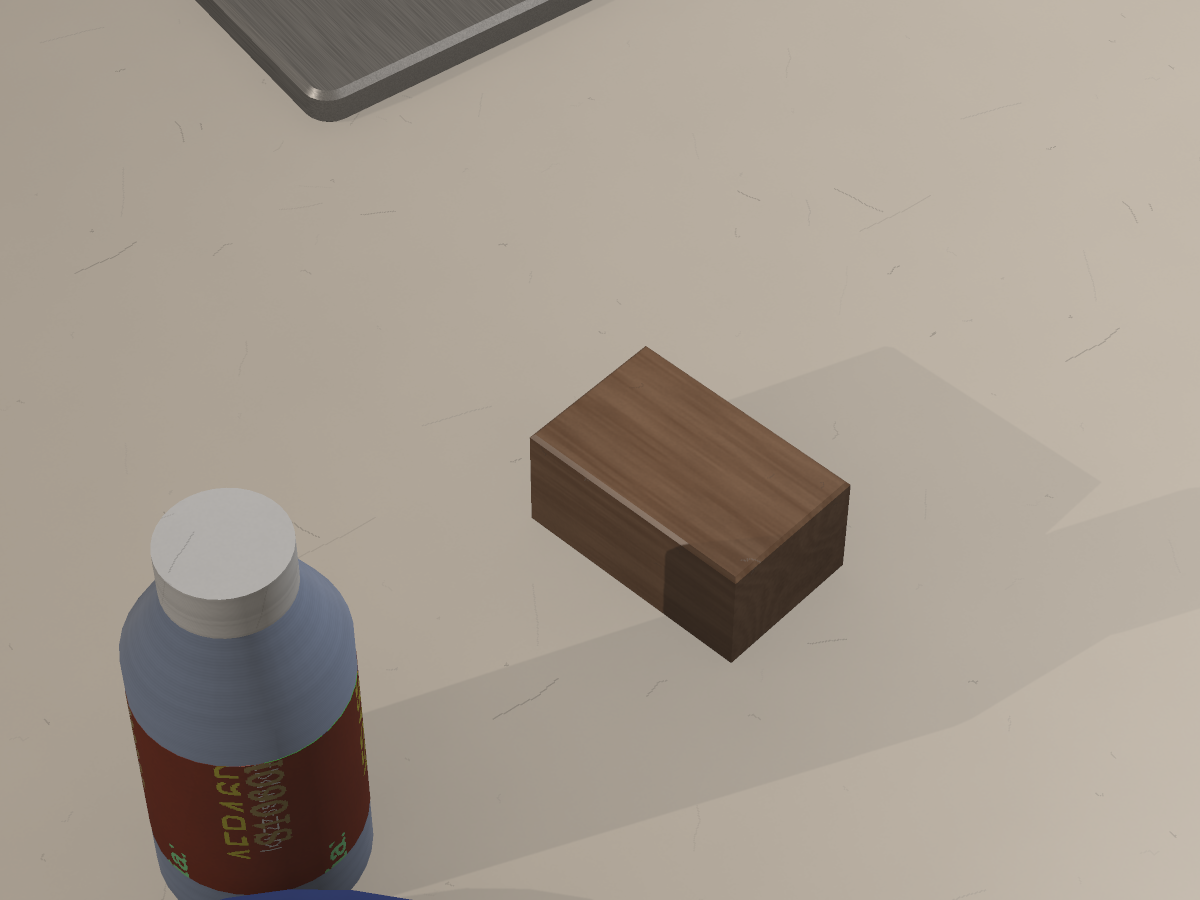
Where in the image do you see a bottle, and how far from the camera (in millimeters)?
[246,706], 645 millimeters

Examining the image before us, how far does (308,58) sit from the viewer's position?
88.1 centimetres

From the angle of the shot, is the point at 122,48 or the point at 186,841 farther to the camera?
the point at 122,48

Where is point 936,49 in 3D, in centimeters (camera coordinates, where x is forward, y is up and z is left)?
(90.2, 11.7, -9.8)

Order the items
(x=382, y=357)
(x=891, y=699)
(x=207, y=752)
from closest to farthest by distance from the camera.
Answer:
(x=207, y=752) < (x=891, y=699) < (x=382, y=357)

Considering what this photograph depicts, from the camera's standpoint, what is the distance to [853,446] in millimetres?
800

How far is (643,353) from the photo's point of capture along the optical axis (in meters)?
0.78

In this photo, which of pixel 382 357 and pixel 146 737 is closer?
pixel 146 737

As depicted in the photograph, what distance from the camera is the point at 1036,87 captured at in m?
0.89

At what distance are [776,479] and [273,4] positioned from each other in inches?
9.57

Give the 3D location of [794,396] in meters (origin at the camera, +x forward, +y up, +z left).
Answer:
(0.812, 0.014, -0.051)

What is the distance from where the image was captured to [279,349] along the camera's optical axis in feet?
2.70

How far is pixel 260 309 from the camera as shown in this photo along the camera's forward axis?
0.83m

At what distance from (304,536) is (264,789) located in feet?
0.42

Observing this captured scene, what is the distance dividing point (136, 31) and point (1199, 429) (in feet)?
1.09

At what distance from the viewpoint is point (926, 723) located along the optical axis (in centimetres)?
74.2

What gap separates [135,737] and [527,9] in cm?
30.6

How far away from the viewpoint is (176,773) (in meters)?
0.66
